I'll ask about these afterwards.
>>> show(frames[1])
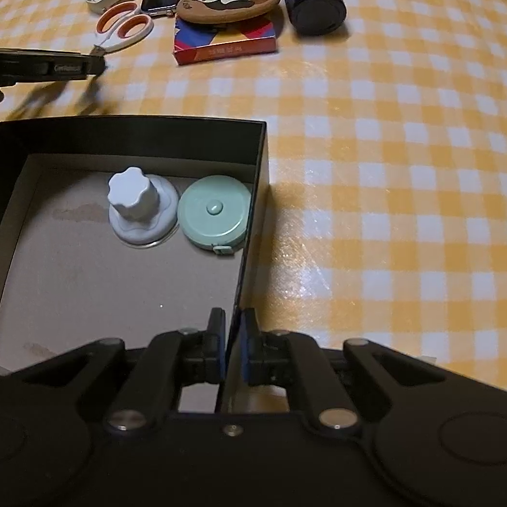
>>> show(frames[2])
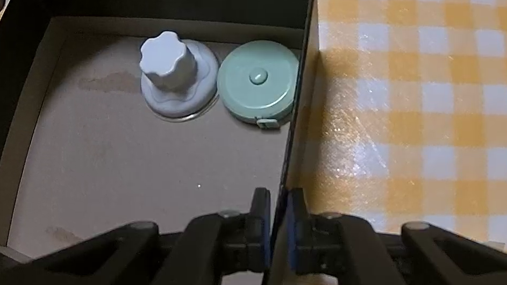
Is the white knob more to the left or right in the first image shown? left
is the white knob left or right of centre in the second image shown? left
